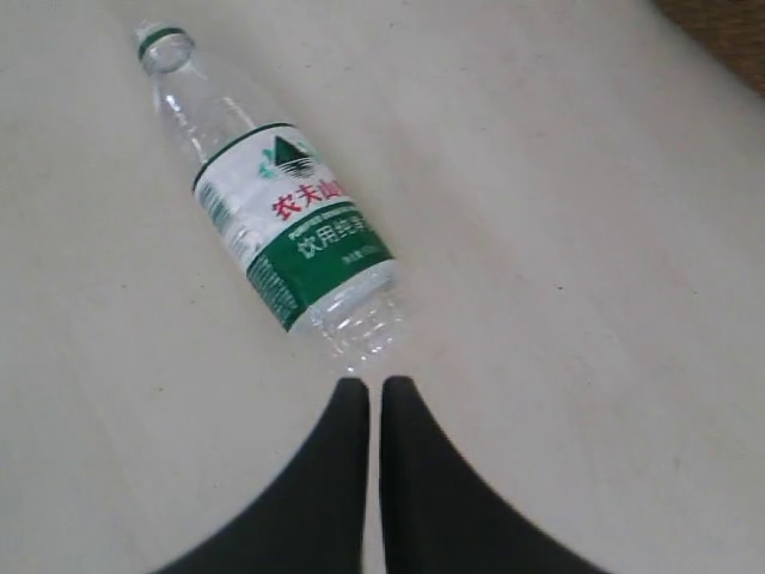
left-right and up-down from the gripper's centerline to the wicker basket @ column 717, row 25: Right: 18.4 centimeters and up: 7.9 centimeters
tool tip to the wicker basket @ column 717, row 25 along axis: 23.9 centimeters
